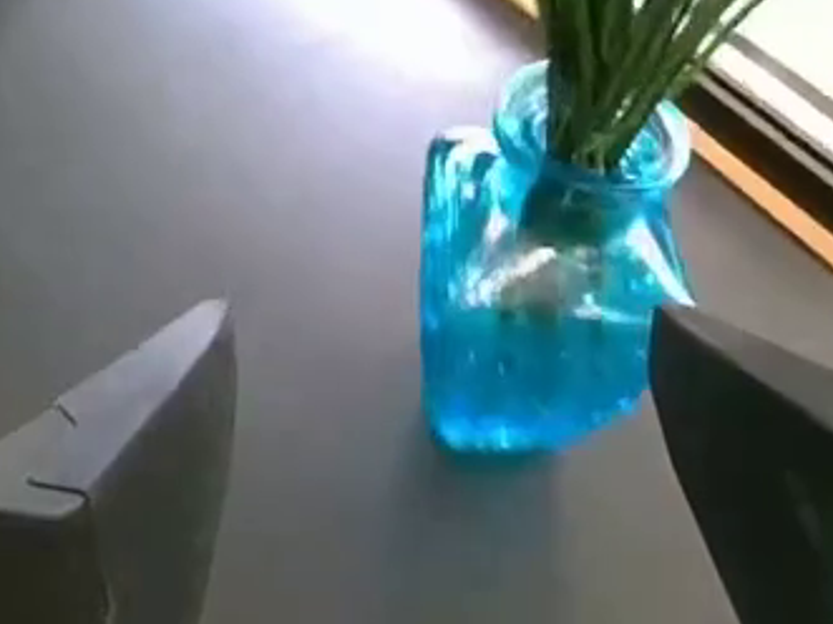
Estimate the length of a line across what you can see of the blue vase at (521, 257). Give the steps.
True size ≈ 6.3 cm
Opposite edges: (424, 257), (678, 257)
Apparent size = 678 - 424 = 254 px
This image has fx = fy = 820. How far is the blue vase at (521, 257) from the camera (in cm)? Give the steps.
Depth = focal length · true size / apparent size = 820 · 6.3 / 254 = 20.3 cm
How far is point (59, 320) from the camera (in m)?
0.293
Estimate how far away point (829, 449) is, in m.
0.071
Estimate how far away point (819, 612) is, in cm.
7.3
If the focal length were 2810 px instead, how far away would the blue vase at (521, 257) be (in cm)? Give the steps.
Depth = focal length · true size / apparent size = 2810 · 6.3 / 254 = 69.7 cm
